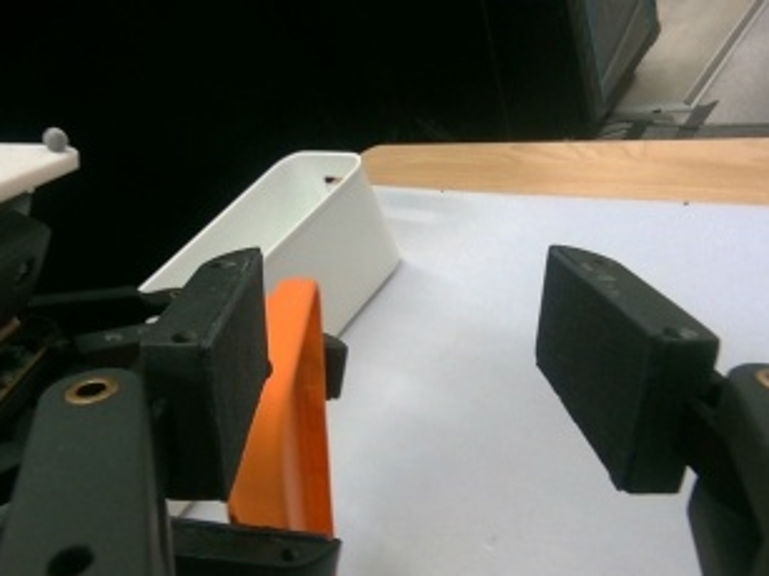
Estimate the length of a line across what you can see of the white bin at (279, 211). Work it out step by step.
Physical size ≈ 13.2 cm
Opposite edges: (231, 203), (344, 327)
Size in pixels = √((344 - 231)² + (327 - 203)²) = 168 px
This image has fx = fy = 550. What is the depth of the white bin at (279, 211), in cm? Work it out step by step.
Distance from the camera = focal length · physical size / size in pixels = 550 · 13.2 / 168 = 43.2 cm
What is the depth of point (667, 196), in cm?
39.4
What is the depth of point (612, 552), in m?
0.228
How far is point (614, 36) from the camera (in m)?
1.601
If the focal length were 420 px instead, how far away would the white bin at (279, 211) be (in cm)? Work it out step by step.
Distance from the camera = focal length · physical size / size in pixels = 420 · 13.2 / 168 = 33.0 cm
